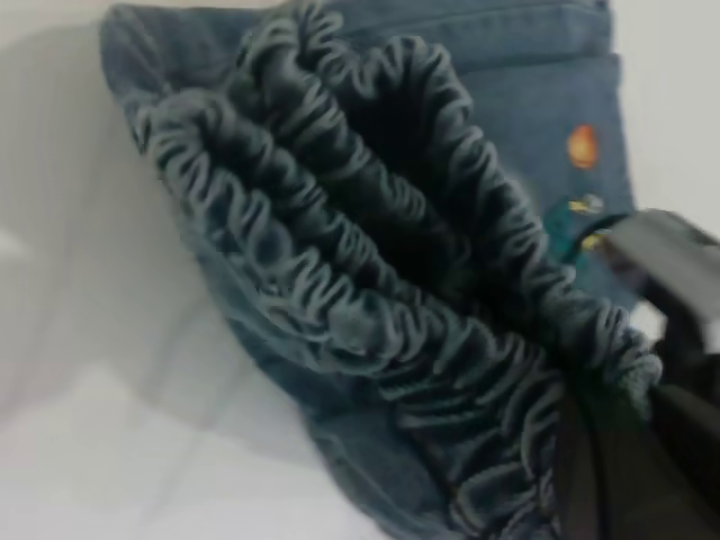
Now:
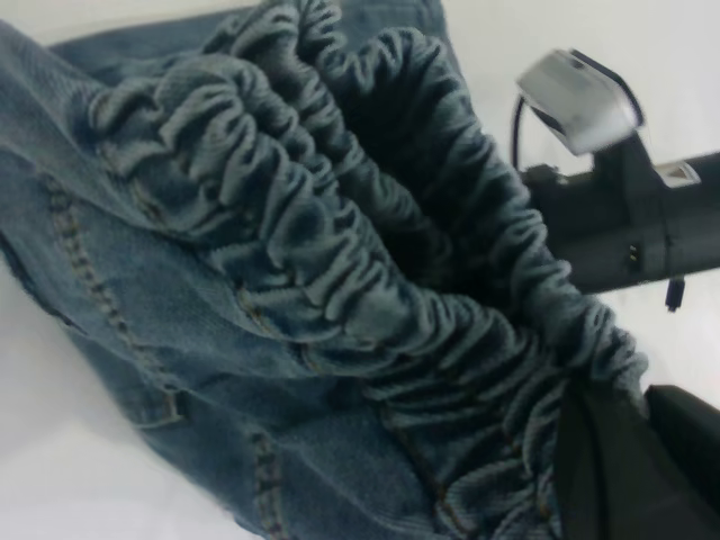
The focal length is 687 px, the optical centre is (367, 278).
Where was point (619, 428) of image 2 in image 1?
on the gripper
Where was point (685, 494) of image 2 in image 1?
on the gripper
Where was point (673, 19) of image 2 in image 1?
out of view
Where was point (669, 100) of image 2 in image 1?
out of view
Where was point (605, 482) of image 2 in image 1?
on the gripper
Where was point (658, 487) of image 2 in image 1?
on the gripper
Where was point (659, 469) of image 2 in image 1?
on the gripper
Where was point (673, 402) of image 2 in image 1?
on the gripper
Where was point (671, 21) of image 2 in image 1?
out of view
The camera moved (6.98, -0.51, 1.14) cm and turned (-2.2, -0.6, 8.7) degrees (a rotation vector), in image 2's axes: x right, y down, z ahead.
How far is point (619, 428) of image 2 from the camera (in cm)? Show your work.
Same point in image 1: it moves with the camera, so can't triangulate
Estimated depth ≈ 10.8 cm
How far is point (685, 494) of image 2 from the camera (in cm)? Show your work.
Same point in image 1: it moves with the camera, so can't triangulate
Estimated depth ≈ 9.2 cm
